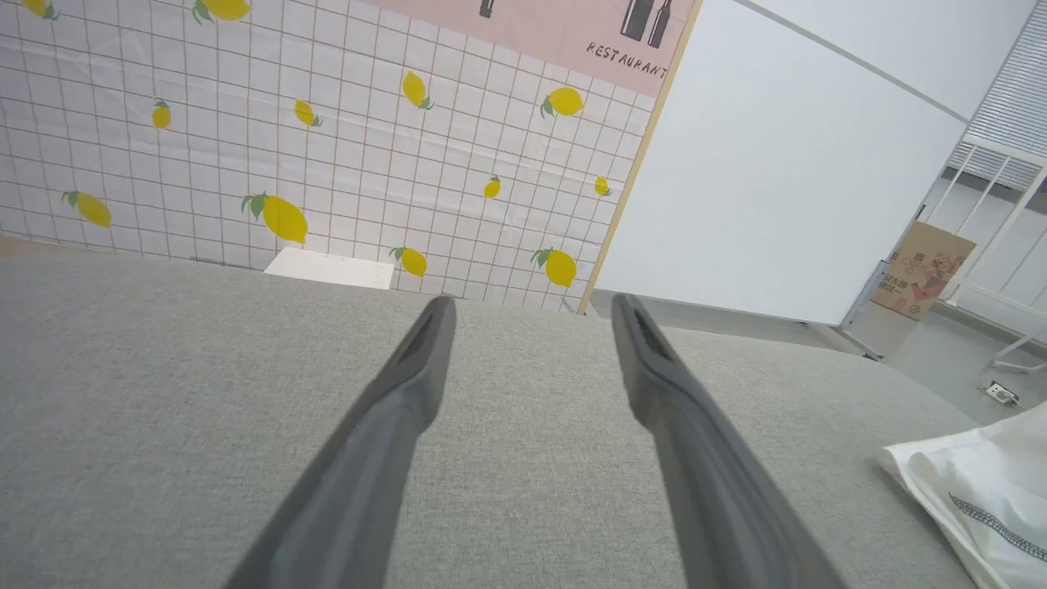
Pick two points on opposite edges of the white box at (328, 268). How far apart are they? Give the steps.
True size: about 22.8 cm
Edges: (273, 259), (391, 279)
Size in the image = sqrt((391 - 273)^2 + (279 - 259)^2) = 120 px
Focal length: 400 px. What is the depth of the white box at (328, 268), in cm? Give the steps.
Distance = focal length * true size / size in the image = 400 * 22.8 / 120 = 76.0 cm
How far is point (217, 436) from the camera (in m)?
0.202
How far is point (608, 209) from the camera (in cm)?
91.3
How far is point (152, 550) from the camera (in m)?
0.150
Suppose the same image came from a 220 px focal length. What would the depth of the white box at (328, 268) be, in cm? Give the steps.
Distance = focal length * true size / size in the image = 220 * 22.8 / 120 = 41.8 cm
